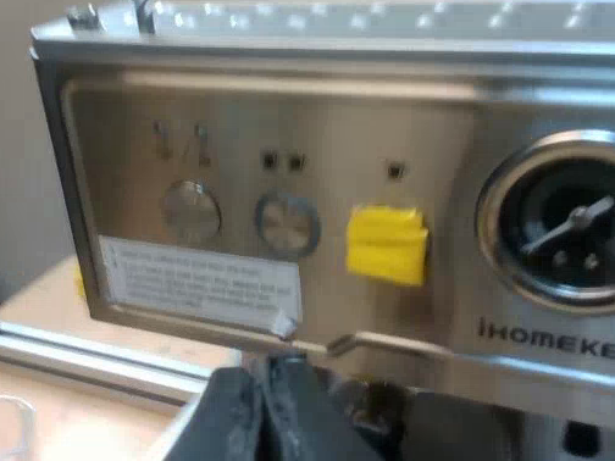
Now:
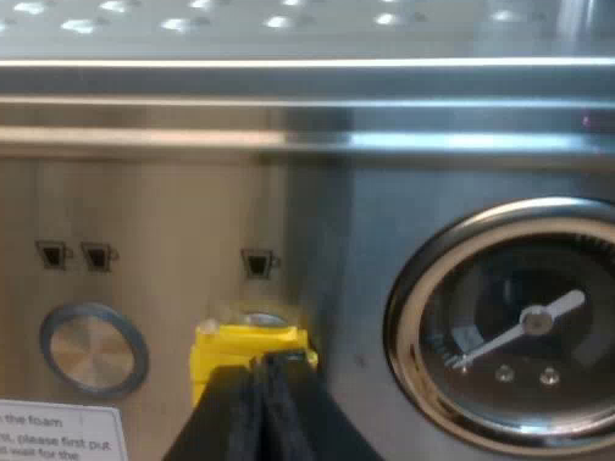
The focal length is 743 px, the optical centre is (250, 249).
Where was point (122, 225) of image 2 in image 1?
[321, 137]
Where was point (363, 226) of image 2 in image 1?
[463, 144]
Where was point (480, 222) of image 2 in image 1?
[536, 145]
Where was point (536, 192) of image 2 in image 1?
[570, 126]
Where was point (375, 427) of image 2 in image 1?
[468, 284]
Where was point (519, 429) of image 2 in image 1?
[564, 291]
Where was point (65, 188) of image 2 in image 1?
[291, 114]
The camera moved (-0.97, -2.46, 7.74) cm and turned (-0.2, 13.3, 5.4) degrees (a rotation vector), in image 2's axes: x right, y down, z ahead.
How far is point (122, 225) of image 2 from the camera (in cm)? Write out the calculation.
Match in image 1: (321, 137)
Lens distortion: small
Without the rotation = (321, 137) rotated by (0.2, -13.3, -5.4) degrees = (137, 136)
Disparity in y = 136 - 225 = -89 px
Pixels from centre = 136 - 249 = -113 px
Depth = (focal length * move down - pixels from centre * move ahead) / disparity = (743 * (-2.46) - (-113) * 7.74) / (-89) = (-1827.78 - (-874.62)) / (-89) = -953.16 / (-89) = 10.7 cm
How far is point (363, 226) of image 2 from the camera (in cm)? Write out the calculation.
Match in image 1: (463, 144)
Lens distortion: small
Without the rotation = (463, 144) rotated by (0.2, -13.3, -5.4) degrees = (275, 134)
Disparity in y = 134 - 226 = -92 px
Pixels from centre = 134 - 249 = -115 px
Depth = (focal length * move down - pixels from centre * move ahead) / disparity = (743 * (-2.46) - (-115) * 7.74) / (-92) = (-1827.78 - (-890.1)) / (-92) = -937.68 / (-92) = 10.2 cm
